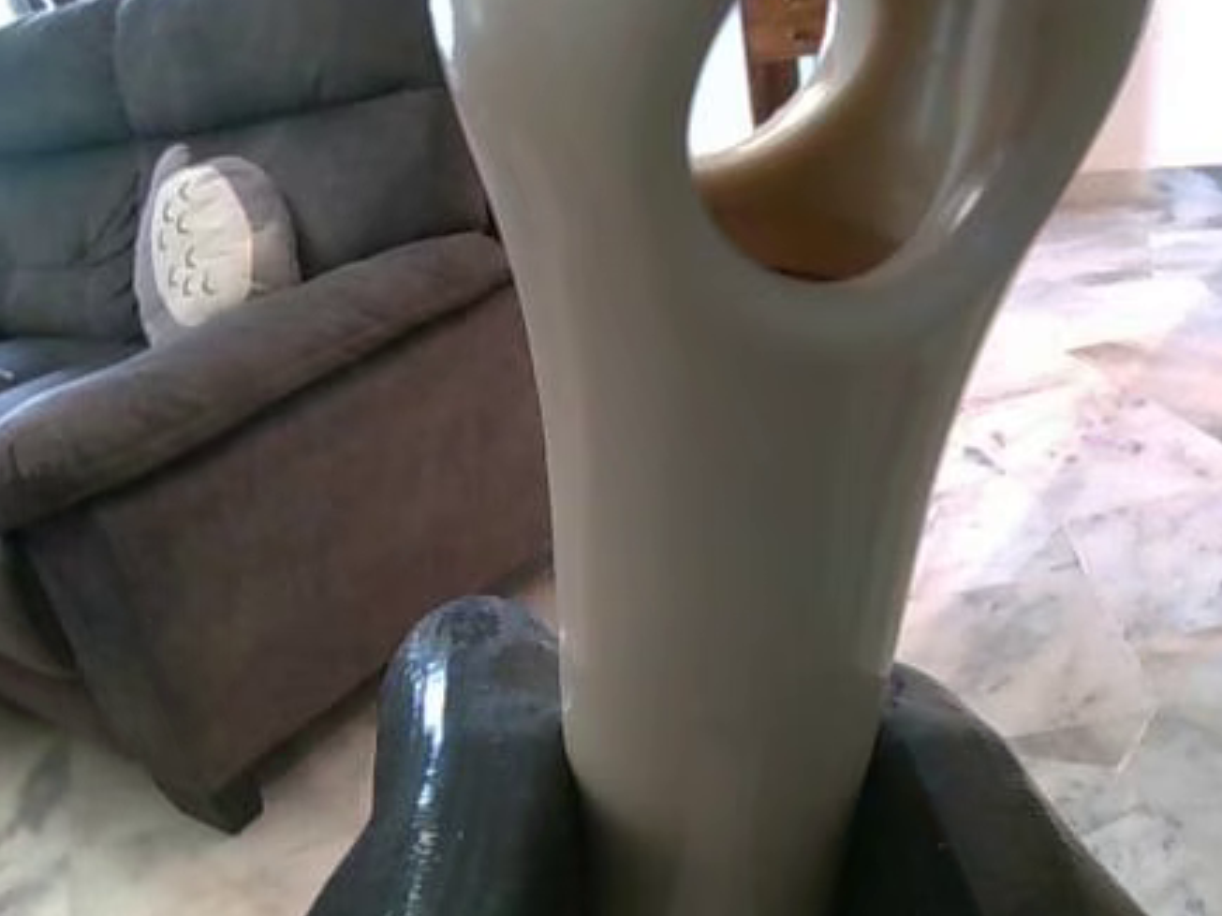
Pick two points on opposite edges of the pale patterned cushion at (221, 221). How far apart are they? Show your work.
Real span ≈ 21.4 cm
Edge pixels: (135, 259), (282, 195)
Span in pixels = √((282 − 135)² + (259 − 195)²) = 160 px
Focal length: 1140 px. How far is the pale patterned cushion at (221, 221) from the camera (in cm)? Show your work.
Distance from the camera = focal length × real span ÷ span in pixels = 1140 × 21.4 ÷ 160 = 152.5 cm
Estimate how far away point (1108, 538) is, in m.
1.526
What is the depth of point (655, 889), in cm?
7.7
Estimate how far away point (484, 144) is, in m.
0.064
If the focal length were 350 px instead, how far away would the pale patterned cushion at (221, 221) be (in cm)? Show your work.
Distance from the camera = focal length × real span ÷ span in pixels = 350 × 21.4 ÷ 160 = 46.8 cm
